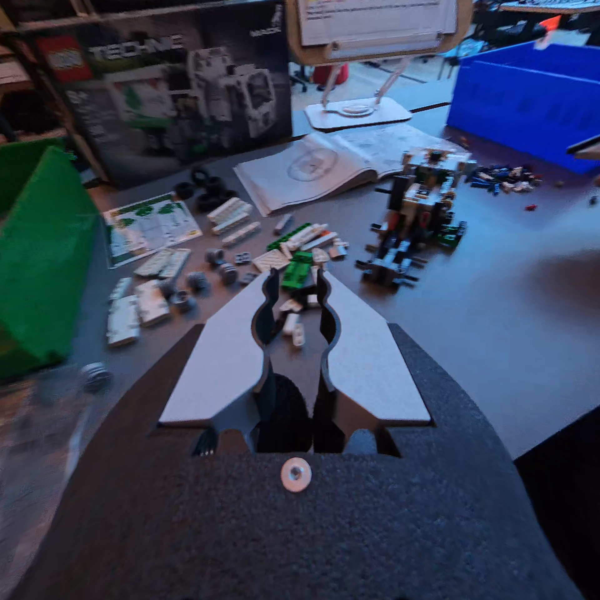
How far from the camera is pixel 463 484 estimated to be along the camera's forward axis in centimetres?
5.2

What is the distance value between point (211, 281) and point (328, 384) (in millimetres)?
249

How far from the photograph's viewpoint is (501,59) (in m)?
0.49

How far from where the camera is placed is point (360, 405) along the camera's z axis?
0.219 feet

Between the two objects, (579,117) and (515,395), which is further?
(579,117)

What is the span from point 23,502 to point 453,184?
0.48m

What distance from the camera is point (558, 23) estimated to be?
218.0 cm

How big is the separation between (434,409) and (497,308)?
0.24 metres

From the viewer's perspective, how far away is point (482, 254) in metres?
0.29

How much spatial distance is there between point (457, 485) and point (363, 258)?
26.7cm

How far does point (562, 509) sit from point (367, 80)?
182.97 inches

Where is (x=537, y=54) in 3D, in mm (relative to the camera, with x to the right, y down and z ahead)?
(472, -488, 500)

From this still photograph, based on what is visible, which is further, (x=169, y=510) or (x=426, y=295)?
(x=426, y=295)

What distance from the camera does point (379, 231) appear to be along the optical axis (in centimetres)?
32.6

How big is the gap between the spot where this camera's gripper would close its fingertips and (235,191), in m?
0.29

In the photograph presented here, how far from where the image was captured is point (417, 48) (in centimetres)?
45.5

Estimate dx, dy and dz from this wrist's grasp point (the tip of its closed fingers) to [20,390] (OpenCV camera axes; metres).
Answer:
(-0.216, 0.084, 0.042)

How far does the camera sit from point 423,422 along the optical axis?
0.208 feet

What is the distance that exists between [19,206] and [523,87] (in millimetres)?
669

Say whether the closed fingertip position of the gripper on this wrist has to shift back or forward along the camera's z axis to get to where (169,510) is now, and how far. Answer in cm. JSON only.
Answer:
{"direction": "back", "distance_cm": 10.8}

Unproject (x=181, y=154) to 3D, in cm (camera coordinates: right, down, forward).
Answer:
(-20.9, -25.7, 44.6)

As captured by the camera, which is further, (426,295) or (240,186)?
(240,186)

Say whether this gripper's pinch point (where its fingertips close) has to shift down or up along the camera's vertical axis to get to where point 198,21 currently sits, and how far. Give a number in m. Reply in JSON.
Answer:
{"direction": "up", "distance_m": 0.379}

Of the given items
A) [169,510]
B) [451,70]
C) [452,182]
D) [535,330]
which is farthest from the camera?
[451,70]

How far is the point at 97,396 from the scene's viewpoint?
214mm

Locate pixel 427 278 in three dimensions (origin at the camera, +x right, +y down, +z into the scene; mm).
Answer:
(140, -24, 275)

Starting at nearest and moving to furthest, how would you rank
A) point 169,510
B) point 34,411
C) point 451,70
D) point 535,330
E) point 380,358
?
1. point 169,510
2. point 380,358
3. point 34,411
4. point 535,330
5. point 451,70
